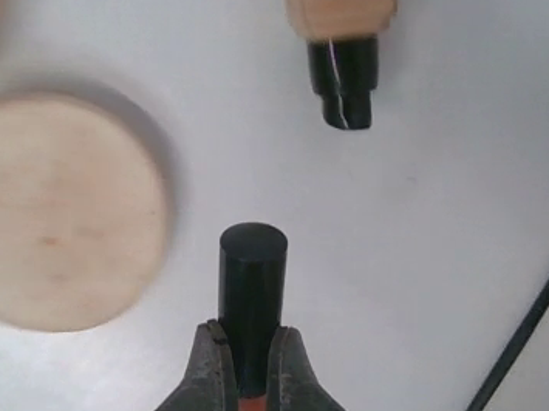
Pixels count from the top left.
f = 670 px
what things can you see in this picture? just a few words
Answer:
tan disc, black cylinder, thin black rod
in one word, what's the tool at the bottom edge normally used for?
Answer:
gripping
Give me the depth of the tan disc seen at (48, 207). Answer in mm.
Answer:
246
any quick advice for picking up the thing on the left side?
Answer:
lift it gently by its rim so it doesn't slip.
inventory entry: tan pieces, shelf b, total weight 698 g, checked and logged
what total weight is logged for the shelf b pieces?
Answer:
the logged total weight is 698 g.
